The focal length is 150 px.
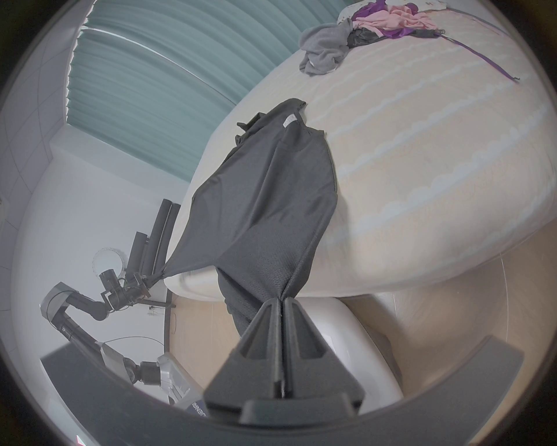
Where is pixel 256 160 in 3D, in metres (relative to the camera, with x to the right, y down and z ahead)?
(-0.050, -0.143, 0.330)

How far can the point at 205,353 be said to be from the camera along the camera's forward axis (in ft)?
3.03

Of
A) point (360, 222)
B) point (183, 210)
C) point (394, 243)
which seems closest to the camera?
point (394, 243)

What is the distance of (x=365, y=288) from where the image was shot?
14.3 centimetres

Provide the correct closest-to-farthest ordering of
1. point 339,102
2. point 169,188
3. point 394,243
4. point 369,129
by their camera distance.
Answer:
1. point 394,243
2. point 369,129
3. point 339,102
4. point 169,188

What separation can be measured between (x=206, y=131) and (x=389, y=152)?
220.1cm

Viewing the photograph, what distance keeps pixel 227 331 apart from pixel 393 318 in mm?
967

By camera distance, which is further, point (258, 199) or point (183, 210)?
point (183, 210)

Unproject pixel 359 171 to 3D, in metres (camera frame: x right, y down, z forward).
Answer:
(0.098, -0.061, 0.161)

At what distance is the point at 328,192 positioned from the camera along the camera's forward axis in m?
0.17

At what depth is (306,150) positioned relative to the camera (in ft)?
0.74

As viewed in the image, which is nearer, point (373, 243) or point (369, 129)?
point (373, 243)

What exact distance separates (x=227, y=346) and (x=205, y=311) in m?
0.45

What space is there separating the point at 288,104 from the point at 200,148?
7.024 ft

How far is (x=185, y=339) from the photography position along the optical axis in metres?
1.23

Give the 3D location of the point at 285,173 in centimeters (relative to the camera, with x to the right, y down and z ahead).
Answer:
(1.2, -7.9, 23.5)

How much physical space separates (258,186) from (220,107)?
179.7 centimetres

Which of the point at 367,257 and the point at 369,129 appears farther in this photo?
the point at 369,129

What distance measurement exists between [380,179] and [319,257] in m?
0.11

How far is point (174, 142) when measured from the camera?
1.77m

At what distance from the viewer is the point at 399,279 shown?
119mm

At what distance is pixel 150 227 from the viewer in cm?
182.1

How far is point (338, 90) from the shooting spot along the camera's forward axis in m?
0.24
